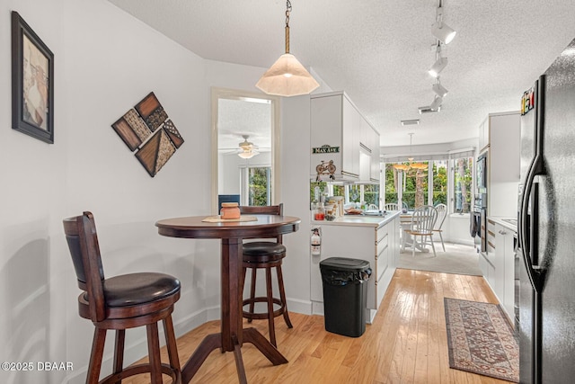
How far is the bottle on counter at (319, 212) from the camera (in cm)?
308.6
